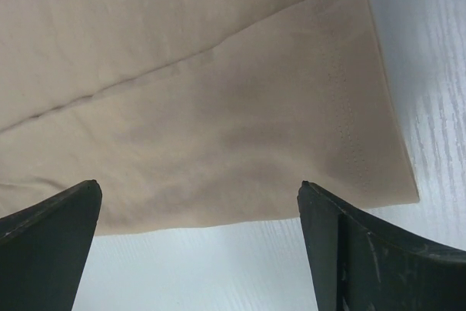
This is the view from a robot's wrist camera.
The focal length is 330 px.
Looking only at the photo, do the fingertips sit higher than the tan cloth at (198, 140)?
no
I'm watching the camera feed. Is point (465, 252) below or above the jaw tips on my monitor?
below
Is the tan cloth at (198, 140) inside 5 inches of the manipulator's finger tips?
yes
